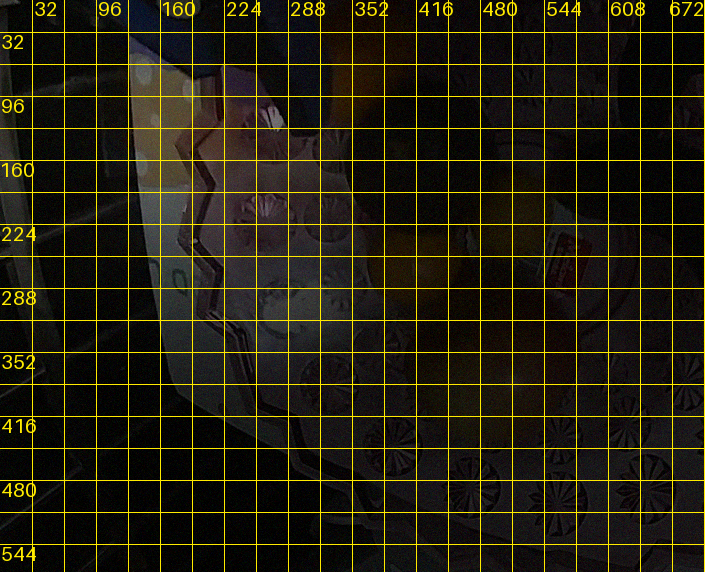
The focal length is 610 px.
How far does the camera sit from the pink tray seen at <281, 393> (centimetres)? 30 centimetres.
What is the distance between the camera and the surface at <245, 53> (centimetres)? 9 centimetres.
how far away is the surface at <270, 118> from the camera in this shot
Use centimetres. 25 centimetres.
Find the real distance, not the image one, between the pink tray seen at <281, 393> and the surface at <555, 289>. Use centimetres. 14 centimetres.
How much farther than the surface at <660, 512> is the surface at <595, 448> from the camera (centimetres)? 4 centimetres.
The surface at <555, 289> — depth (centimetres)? 25 centimetres.
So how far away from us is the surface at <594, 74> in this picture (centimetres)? 19 centimetres.
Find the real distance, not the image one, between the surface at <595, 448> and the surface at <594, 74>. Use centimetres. 16 centimetres.
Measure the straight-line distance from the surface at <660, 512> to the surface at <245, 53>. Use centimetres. 22 centimetres.
